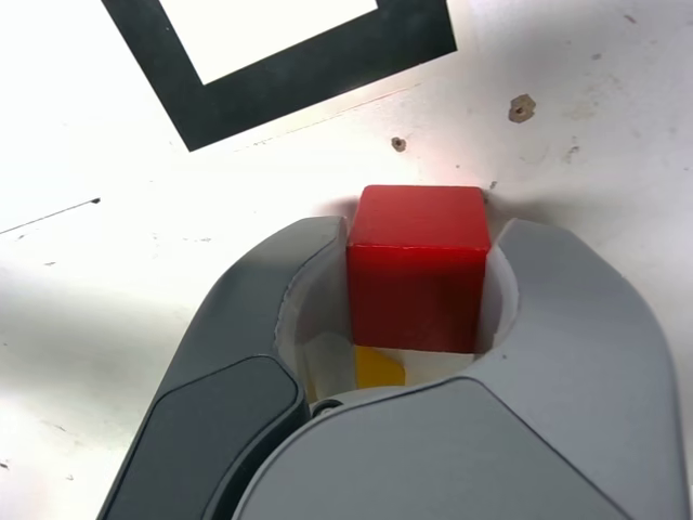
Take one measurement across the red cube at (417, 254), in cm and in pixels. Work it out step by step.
True size ≈ 5.4 cm
Edge pixels: (413, 349), (421, 187)
Size in pixels = √((421 − 413)² + (349 − 187)²) = 162 px
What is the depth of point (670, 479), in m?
0.050
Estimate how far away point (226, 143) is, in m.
0.150
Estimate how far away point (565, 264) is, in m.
0.087
